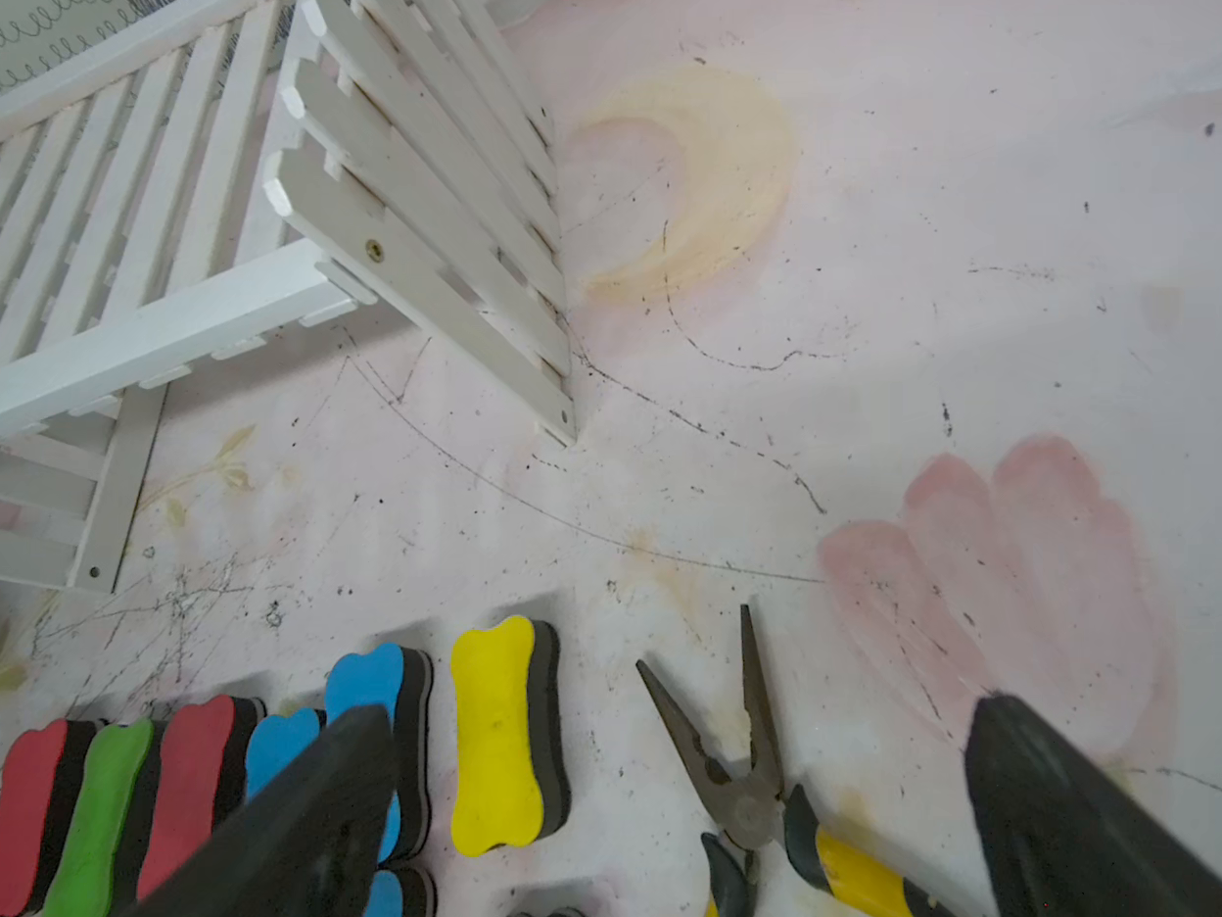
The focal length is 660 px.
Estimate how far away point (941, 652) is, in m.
0.223
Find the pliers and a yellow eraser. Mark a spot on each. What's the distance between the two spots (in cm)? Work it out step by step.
Pliers: at (744, 803), depth: about 21.3 cm
Yellow eraser: at (516, 796), depth: about 22.8 cm
Difference in the image plane: about 7.8 cm
Depth difference = 22.8 - 21.3 = 1.5 cm
Distance = sqrt(difference in the image plane^2 + depth difference^2) = sqrt(7.8^2 + 1.5^2) = 7.9 cm
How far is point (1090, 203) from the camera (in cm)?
27.3
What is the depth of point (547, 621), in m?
0.275
